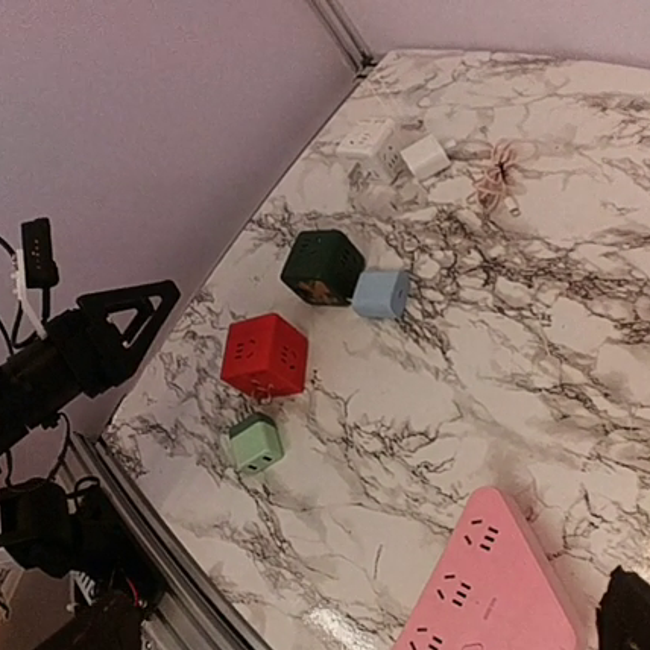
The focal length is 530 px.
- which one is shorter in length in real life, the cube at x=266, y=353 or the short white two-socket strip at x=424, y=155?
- The short white two-socket strip
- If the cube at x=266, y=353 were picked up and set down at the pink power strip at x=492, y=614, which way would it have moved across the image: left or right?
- Right
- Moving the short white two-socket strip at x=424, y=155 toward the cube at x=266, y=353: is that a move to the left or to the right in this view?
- Left
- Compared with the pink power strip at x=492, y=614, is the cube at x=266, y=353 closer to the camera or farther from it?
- Farther
